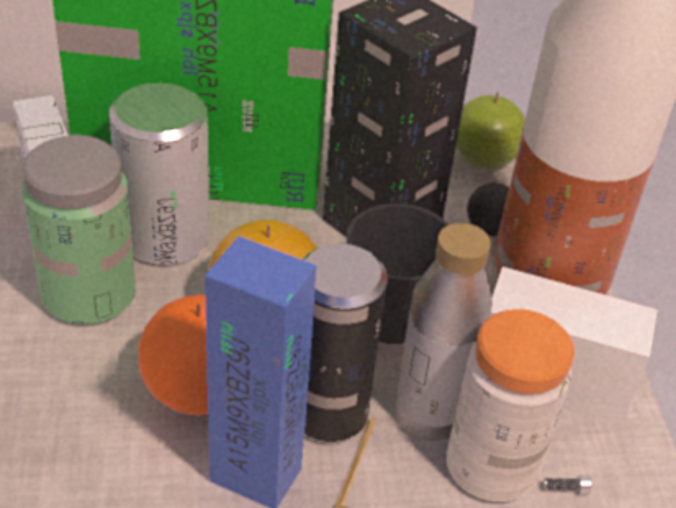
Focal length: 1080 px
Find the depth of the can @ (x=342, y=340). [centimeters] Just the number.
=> 63
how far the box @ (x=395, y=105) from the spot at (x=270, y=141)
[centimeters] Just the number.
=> 13
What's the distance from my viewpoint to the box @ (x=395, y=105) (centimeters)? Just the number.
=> 73
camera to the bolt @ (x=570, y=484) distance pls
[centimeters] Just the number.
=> 68
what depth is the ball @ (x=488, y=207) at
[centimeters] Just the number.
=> 83
